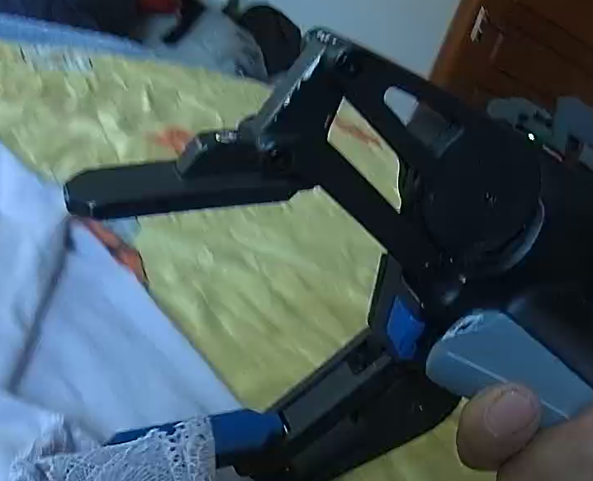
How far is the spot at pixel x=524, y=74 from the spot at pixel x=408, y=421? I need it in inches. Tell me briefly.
The distance is about 95.9 inches.
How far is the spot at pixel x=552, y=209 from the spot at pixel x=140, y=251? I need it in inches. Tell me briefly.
The distance is about 9.1 inches.
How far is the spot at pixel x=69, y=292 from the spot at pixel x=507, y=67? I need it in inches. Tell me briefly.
The distance is about 94.2 inches.
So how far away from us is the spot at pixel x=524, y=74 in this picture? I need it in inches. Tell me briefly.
The camera is 92.4 inches from the spot at pixel x=524, y=74.
